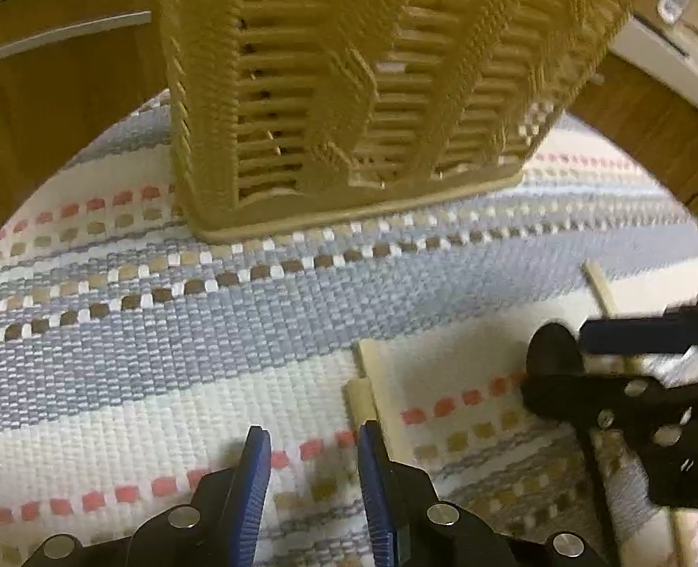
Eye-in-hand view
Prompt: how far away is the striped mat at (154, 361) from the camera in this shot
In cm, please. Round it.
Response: In this image, the depth of the striped mat at (154, 361) is roughly 13 cm.

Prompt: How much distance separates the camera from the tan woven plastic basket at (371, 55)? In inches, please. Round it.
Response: The range from the camera to the tan woven plastic basket at (371, 55) is 4 in.

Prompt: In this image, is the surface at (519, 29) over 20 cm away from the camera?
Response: no

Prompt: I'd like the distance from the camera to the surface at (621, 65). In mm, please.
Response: Along the camera's viewing axis, the surface at (621, 65) is 380 mm out.

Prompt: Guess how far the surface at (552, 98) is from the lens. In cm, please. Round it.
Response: Measured from the camera, the surface at (552, 98) is 16 cm away.

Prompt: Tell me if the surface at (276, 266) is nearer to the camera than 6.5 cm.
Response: no

